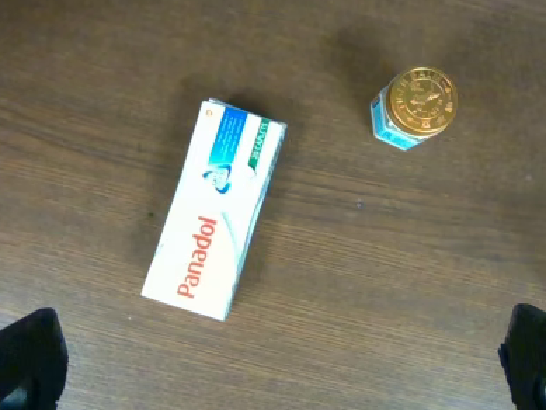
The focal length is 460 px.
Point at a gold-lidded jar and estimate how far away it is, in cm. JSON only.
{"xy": [417, 104], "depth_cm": 25.5}
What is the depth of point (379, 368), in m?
0.287
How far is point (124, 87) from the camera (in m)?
0.301
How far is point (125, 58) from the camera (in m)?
0.304
